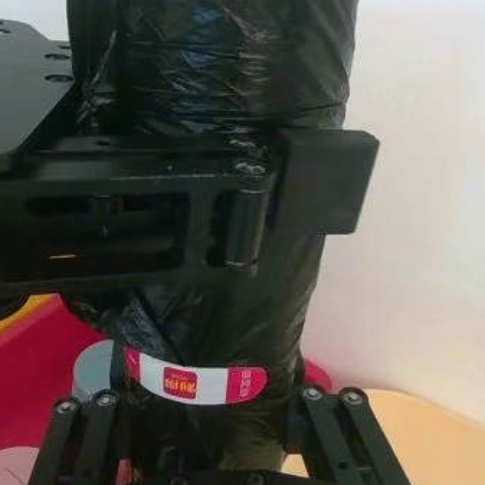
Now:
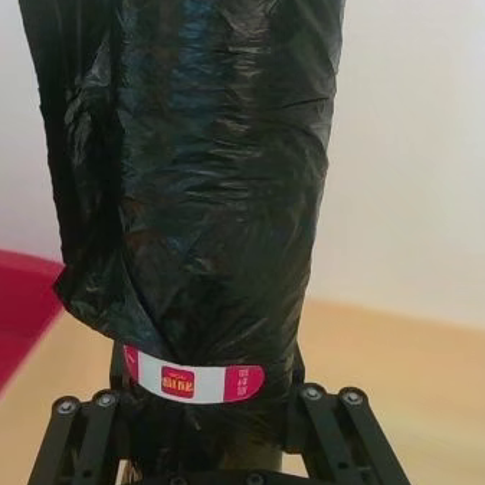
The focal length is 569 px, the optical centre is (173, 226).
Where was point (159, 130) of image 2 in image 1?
moved
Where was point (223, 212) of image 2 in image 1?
moved
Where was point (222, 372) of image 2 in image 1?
moved
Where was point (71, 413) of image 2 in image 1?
on the gripper
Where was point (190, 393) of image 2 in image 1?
moved
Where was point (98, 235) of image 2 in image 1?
moved
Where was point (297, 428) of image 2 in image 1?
on the gripper
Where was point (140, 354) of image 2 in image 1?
on the gripper
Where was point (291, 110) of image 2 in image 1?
on the gripper
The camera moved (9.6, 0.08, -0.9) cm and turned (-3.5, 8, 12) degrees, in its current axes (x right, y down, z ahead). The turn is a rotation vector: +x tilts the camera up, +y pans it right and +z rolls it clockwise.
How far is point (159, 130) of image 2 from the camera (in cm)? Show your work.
Match in image 1: it moved, so can't triangulate
Depth by eye ~ 10.2 cm
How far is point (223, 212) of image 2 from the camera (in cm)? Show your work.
Match in image 1: it moved, so can't triangulate
Depth by eye ~ 10.5 cm
